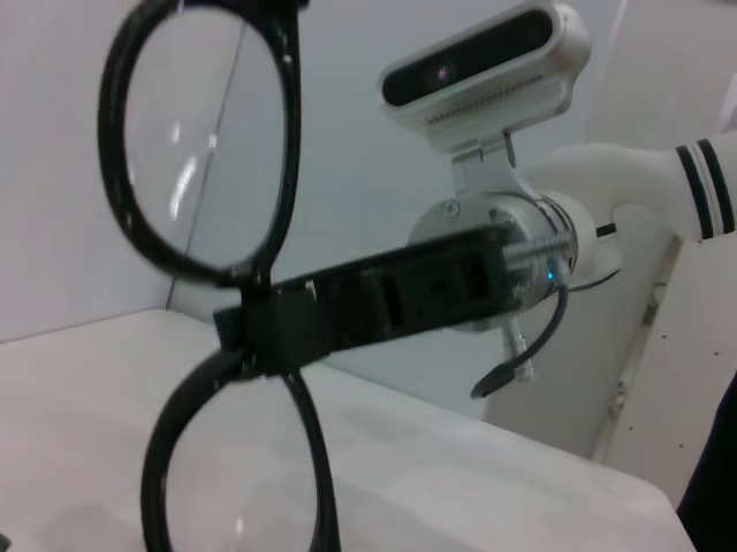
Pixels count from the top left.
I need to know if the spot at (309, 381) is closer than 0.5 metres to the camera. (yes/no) No
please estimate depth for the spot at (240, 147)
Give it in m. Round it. Approximately 0.80 metres
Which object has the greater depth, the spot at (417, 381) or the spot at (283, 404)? The spot at (417, 381)
